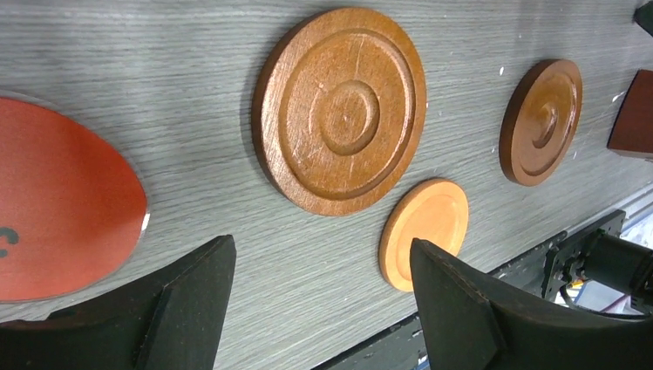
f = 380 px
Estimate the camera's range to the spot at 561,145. approx. 353 millimetres
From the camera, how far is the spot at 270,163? approx. 183 millimetres
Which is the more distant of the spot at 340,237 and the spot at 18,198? the spot at 340,237
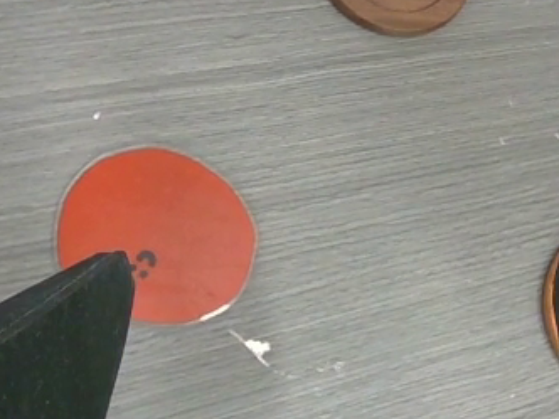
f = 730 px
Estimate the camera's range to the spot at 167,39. approx. 349 millimetres
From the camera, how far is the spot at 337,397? approx. 338 millimetres
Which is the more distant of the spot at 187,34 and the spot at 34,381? the spot at 187,34
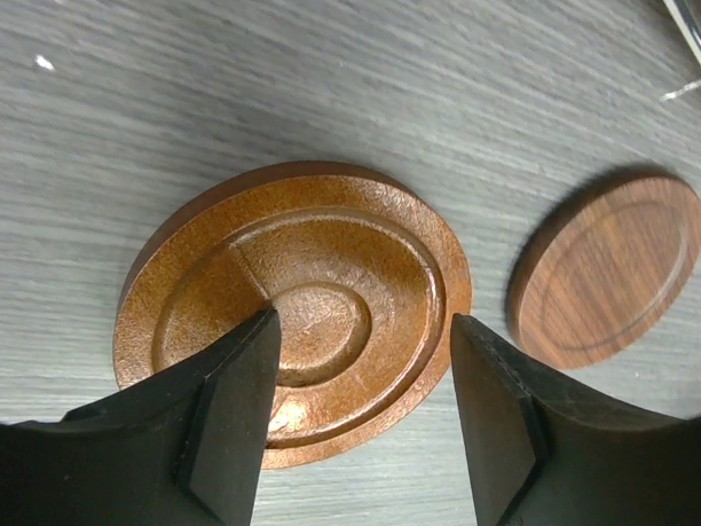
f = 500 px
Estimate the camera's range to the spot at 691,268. approx. 202 millimetres
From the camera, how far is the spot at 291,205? approx. 128 millimetres
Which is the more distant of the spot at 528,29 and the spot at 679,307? the spot at 679,307
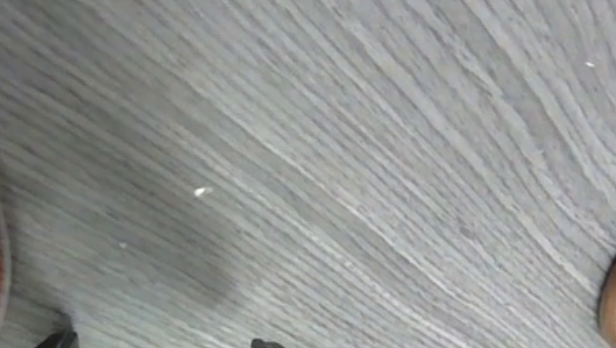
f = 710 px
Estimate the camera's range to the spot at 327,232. approx. 162 millimetres
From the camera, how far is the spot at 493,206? approx. 186 millimetres
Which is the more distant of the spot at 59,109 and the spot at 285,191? the spot at 285,191
